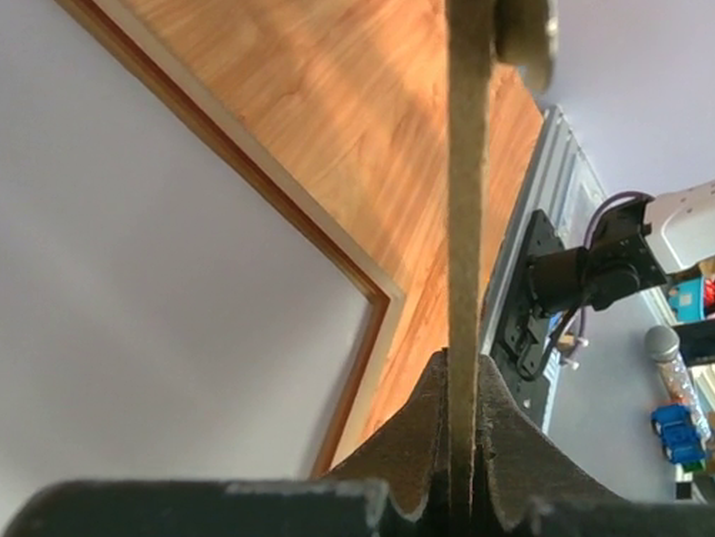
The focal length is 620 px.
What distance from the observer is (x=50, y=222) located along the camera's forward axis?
1.023ft

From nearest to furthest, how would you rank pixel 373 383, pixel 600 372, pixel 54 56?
1. pixel 54 56
2. pixel 373 383
3. pixel 600 372

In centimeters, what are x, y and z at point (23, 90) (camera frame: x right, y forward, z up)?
(-15.2, 31.8, 8.2)

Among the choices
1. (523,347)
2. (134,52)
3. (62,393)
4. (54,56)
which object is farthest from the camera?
(523,347)

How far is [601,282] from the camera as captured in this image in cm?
55.7

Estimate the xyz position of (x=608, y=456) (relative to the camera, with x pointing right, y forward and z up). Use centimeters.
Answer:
(30.1, 69.6, -22.7)

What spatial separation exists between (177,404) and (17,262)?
0.098m

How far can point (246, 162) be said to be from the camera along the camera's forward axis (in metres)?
0.401

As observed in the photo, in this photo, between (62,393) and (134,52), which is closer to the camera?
(62,393)

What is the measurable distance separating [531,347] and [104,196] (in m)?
0.418

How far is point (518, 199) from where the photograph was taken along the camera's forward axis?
683mm

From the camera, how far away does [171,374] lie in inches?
13.16

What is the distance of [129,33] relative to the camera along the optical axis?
0.355m

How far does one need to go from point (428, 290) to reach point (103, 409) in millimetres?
276

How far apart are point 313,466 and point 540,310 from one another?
1.091 feet

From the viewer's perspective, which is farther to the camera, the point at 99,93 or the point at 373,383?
the point at 373,383

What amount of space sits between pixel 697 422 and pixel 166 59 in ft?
2.748

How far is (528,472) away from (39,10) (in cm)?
34.6

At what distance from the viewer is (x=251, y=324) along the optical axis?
14.85 inches

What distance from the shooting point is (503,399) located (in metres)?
0.105

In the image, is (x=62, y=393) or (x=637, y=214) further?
(x=637, y=214)

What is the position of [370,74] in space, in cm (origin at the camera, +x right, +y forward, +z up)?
(1.2, 52.1, 16.0)

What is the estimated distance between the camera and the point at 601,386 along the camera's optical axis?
722 mm
